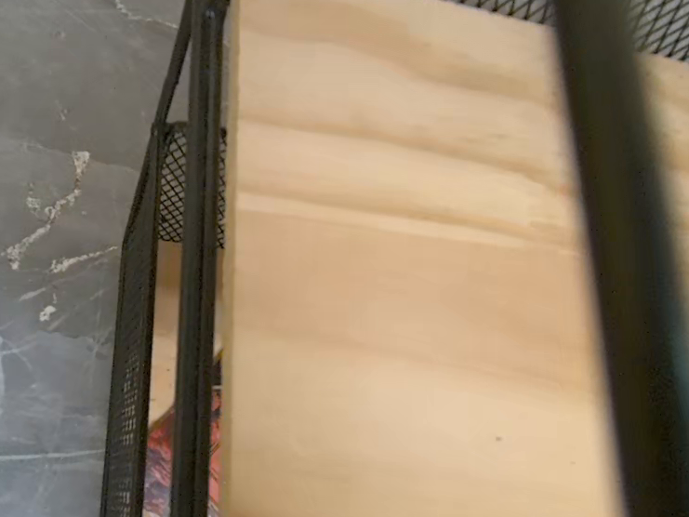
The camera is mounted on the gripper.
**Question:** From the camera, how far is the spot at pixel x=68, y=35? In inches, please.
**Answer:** about 11.3 inches

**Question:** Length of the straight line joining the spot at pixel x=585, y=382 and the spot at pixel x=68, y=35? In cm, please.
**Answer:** about 26.4 centimetres

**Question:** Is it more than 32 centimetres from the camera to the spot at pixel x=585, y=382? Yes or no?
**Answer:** no

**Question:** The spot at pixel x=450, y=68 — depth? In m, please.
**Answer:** about 0.153 metres

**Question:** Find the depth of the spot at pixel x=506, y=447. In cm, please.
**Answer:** about 12.2 centimetres

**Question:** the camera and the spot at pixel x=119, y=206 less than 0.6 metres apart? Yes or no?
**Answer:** yes

